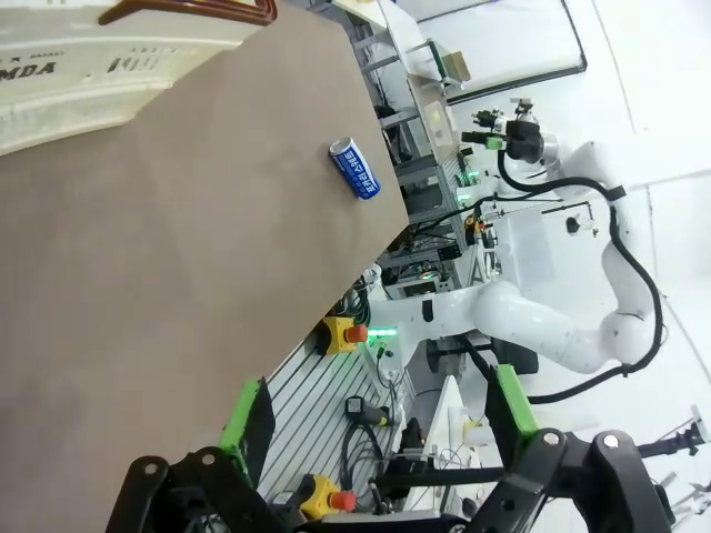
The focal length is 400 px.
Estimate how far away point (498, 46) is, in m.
3.402
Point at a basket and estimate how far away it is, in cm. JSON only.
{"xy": [82, 61], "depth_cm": 18.3}
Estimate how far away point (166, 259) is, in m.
0.387
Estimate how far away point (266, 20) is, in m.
0.252
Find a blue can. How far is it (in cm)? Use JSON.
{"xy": [349, 160], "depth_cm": 75.4}
